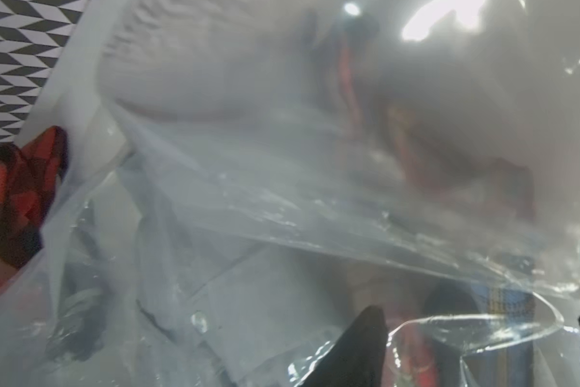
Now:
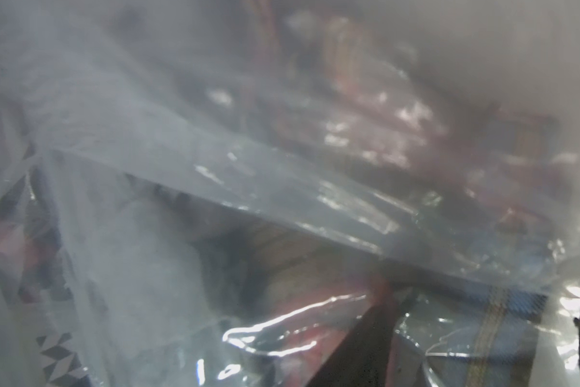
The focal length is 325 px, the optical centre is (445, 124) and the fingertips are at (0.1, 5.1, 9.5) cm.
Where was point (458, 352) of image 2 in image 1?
[486, 353]
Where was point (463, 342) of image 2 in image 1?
[489, 345]
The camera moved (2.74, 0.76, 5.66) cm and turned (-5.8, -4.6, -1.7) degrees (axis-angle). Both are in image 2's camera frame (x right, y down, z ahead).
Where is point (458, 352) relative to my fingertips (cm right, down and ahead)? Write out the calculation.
Match in image 1: (486, 353)
Lens distortion: small
With the camera's turn undone = (486, 353) rotated by (5.8, 4.6, 1.7) degrees = (503, 311)
Shift in x = 503 - 458 = 45 px
Pixels from centre = 503 - 445 = 58 px
Depth = (focal length * move right - pixels from centre * move ahead) / shift = (325 * 2.74 - 58 * 5.66) / 45 = (890.5 - 328.28) / 45 = 562.22 / 45 = 12.5 cm
Right of the camera ~ 0.5 cm
Down from the camera ~ 8.2 cm
From the fingertips = (right, down, depth) - fingertips = (0.5, 8.2, 12.5) - (0.1, 5.1, 9.5) = (0.4, 3.1, 3.0) cm
Between the fingers? no
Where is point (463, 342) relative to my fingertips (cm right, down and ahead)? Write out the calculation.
Match in image 1: (489, 345)
Lens distortion: small, but non-square pixels can throw off triangulation
Estimated depth ~ 12.0 cm
Right of the camera ~ 0.7 cm
Down from the camera ~ 7.5 cm
From the fingertips = (right, down, depth) - fingertips = (0.7, 7.5, 12.0) - (0.1, 5.1, 9.5) = (0.6, 2.4, 2.5) cm
Between the fingers? no
